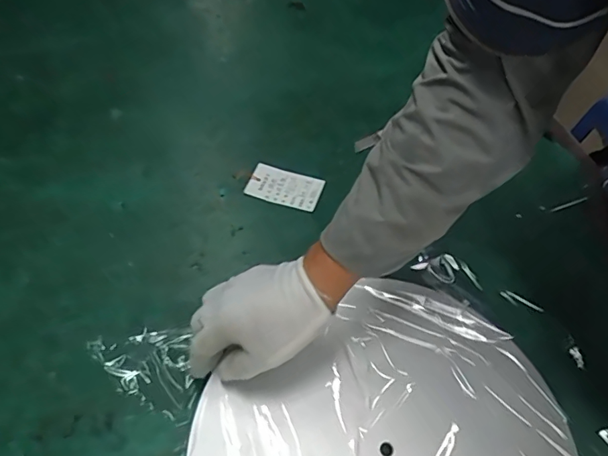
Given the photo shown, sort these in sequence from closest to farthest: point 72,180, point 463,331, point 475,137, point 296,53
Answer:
point 475,137, point 463,331, point 72,180, point 296,53

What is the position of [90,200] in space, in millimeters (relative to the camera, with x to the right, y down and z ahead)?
(-249, -33, 561)

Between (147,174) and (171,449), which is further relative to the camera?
(147,174)

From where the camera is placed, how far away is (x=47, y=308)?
47.6cm

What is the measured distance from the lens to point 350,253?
0.375 meters

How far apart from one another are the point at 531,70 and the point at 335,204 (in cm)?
30.0

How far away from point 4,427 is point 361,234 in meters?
0.347

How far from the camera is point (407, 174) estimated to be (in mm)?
360

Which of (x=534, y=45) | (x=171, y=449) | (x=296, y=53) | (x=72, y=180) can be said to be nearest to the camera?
(x=534, y=45)

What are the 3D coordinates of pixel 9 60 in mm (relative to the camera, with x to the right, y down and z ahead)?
(-399, -227, 651)

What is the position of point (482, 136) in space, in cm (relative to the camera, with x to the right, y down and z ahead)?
(13.5, -6.9, 35.1)

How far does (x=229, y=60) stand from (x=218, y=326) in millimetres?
512

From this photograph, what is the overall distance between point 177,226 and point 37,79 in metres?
0.382

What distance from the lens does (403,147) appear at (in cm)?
36.6

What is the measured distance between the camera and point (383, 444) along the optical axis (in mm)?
414

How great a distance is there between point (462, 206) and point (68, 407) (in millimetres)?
384

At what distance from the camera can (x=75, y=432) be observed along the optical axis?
16.28 inches

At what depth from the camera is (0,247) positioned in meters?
0.511

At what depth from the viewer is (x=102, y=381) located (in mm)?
437

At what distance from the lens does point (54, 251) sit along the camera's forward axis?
51.6cm

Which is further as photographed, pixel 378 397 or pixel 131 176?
pixel 131 176

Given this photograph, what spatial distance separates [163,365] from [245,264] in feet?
0.448

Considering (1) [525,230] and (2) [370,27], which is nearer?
(1) [525,230]
